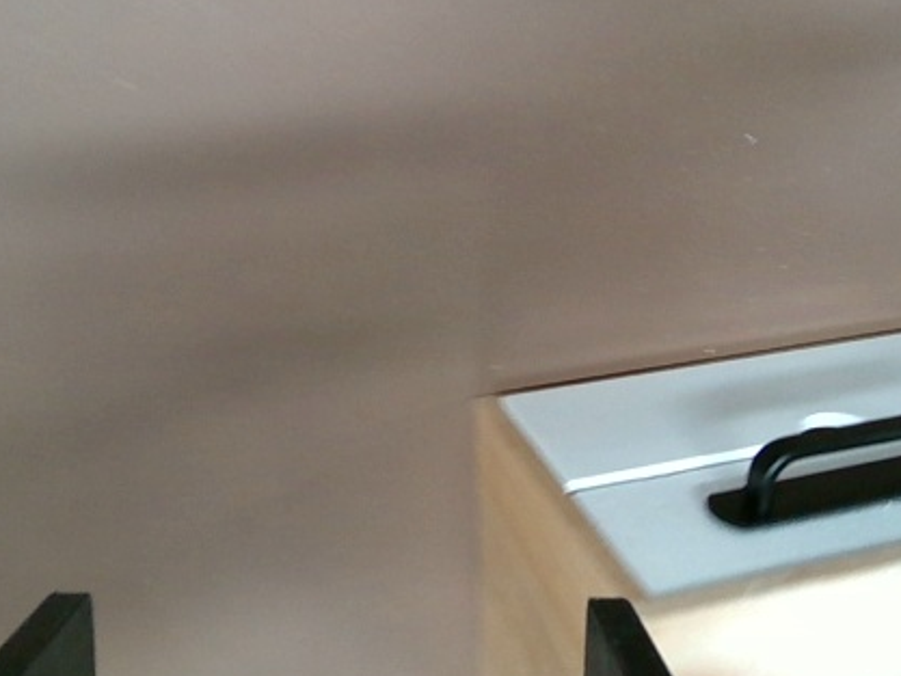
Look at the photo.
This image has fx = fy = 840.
How far off is the handle from the hand's fingertips (centimeters)?
about 28.2 cm
